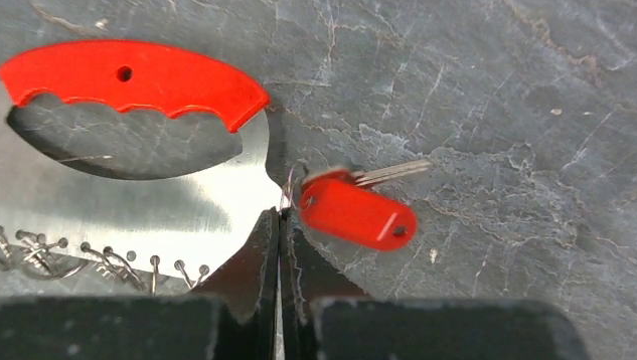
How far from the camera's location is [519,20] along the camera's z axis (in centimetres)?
17.6

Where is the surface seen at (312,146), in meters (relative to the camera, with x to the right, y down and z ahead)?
(-0.003, -0.014, 0.178)

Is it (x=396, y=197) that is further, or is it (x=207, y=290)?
(x=396, y=197)

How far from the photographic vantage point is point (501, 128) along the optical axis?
0.18 metres

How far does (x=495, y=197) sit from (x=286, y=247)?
4.23 inches

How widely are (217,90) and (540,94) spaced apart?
12.7cm

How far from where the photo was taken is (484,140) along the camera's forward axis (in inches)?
7.03

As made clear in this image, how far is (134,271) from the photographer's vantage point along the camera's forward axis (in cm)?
17.7

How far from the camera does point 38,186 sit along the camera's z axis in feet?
0.56

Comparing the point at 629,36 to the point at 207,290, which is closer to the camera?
the point at 207,290

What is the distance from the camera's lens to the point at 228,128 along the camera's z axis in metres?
0.17

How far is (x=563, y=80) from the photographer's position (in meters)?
0.18

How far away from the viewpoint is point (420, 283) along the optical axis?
0.596ft

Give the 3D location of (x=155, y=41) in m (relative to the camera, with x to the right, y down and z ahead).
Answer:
(-0.068, -0.058, 0.175)

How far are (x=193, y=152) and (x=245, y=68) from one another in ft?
0.13

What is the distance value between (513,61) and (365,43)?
0.06m

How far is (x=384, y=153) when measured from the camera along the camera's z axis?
17.8cm

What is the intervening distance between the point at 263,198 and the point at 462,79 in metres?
0.09

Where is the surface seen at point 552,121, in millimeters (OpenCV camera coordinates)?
(92, -23, 178)

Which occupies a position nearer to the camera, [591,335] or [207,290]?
[207,290]

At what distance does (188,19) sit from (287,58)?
44 millimetres
